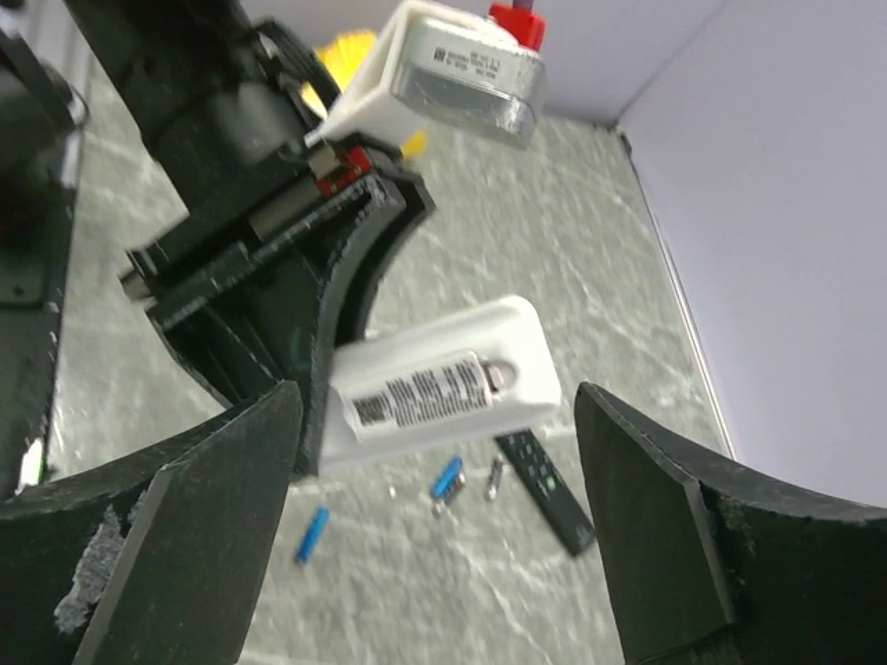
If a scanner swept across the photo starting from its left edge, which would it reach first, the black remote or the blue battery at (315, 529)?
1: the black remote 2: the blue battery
2
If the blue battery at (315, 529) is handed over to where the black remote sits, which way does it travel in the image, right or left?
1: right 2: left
1
